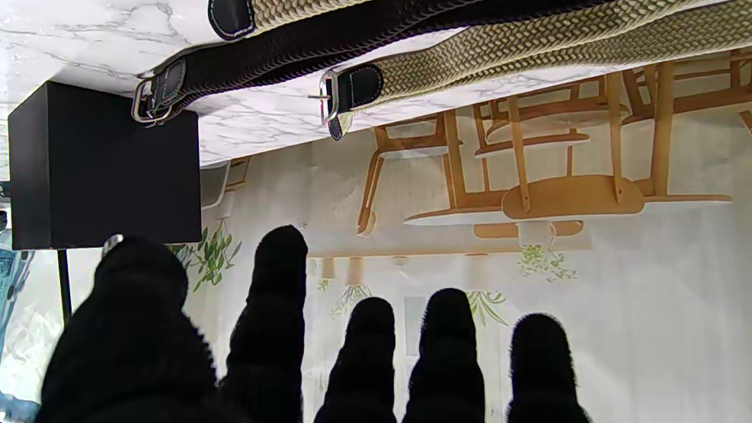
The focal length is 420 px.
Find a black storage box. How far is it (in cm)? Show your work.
Pixel: (104, 171)
Endpoints: (101, 92), (107, 238)
Span in the image = sqrt((107 - 101)^2 + (238 - 92)^2) = 146 px
Physical span ≈ 13.5 cm
Depth = focal length * physical span / span in the image = 420 * 13.5 / 146 = 38.8 cm
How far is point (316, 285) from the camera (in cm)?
76.3
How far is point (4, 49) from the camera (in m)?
0.295
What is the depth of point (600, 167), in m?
0.579
